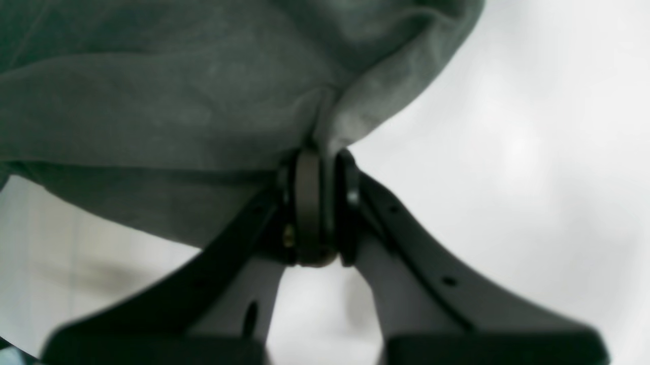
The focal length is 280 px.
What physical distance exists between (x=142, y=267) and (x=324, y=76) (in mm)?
143

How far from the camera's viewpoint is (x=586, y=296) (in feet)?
0.419

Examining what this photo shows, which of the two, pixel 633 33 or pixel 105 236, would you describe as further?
pixel 105 236

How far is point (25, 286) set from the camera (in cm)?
17.7

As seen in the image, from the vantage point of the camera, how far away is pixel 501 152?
0.127 meters

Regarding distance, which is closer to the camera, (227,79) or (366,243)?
(366,243)

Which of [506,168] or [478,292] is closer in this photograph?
[478,292]

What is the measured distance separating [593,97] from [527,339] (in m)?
0.131

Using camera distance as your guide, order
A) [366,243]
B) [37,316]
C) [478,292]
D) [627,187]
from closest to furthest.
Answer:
[478,292]
[366,243]
[627,187]
[37,316]

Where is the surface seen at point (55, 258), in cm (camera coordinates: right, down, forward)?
(-16.5, 4.7, 16.8)

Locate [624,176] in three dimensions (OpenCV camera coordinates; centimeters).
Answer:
(12.9, -0.3, 11.8)

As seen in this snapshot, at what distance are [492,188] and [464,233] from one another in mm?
25

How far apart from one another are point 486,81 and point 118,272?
0.218 meters

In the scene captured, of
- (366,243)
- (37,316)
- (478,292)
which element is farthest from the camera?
(37,316)

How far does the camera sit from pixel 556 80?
0.390 ft

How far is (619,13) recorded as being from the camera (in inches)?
4.36

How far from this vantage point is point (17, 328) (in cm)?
18.5

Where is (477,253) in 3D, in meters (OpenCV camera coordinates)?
(0.073, 0.034, 0.135)

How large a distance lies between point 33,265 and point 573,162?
11.99 inches

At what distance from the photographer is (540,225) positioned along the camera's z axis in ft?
0.420

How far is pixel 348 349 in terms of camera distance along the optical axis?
14.2 cm

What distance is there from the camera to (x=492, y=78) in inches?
4.85

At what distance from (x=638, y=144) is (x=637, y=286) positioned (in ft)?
0.210
